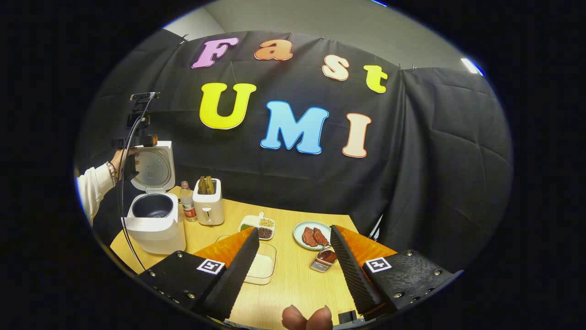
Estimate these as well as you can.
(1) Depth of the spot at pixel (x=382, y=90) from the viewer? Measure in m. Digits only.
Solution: 0.759
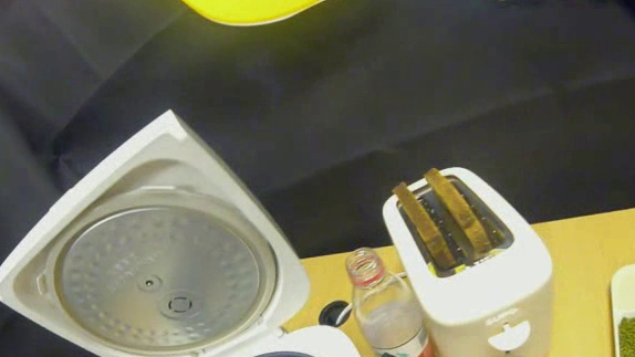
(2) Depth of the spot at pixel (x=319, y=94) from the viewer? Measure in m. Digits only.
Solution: 0.517
